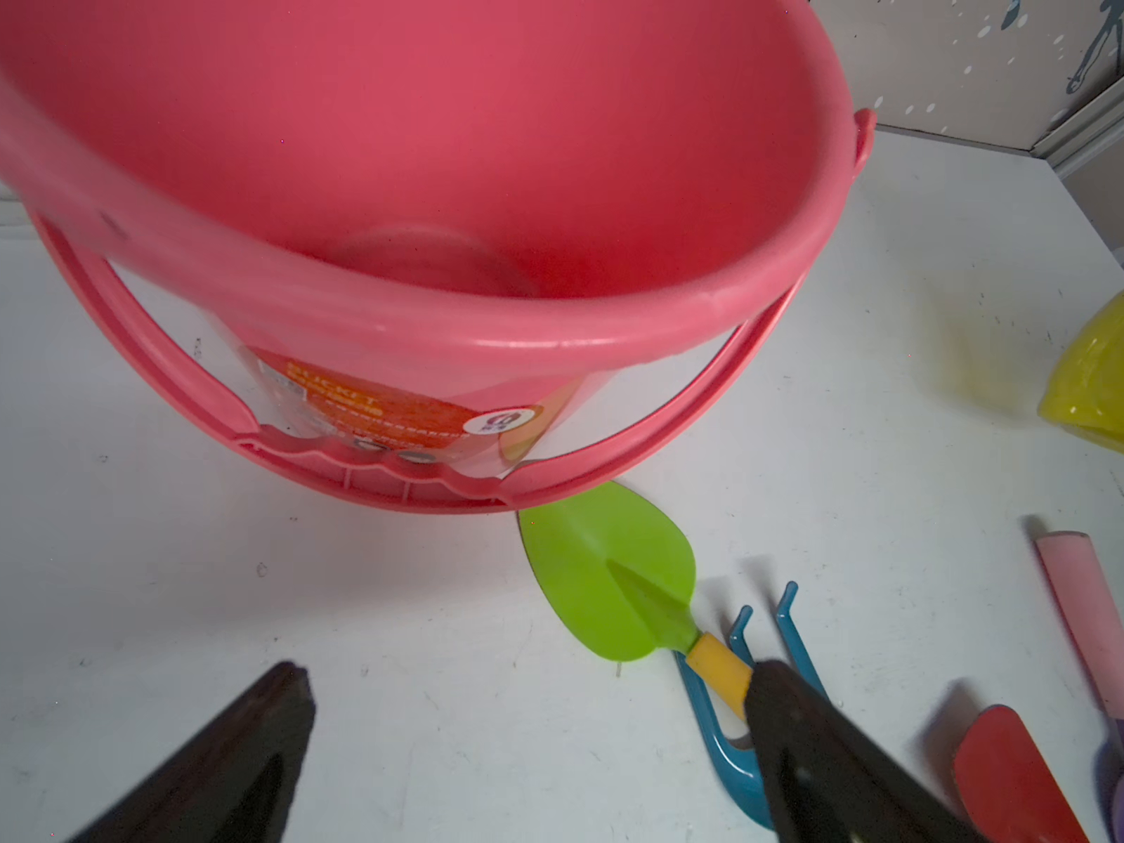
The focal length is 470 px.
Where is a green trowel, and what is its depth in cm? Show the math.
Pixel: (603, 575)
Edges: (578, 639), (694, 582)
Apparent size = sqrt((694 - 578)**2 + (639 - 582)**2) = 129 px
True size ~ 6.7 cm
Distance = focal length * true size / apparent size = 470 * 6.7 / 129 = 24.4 cm
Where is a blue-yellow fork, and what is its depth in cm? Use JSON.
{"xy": [719, 737], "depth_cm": 22.5}
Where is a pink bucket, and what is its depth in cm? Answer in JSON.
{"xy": [450, 322], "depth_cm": 7.0}
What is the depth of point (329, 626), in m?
0.205
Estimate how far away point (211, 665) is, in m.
0.190
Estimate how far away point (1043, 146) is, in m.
0.616
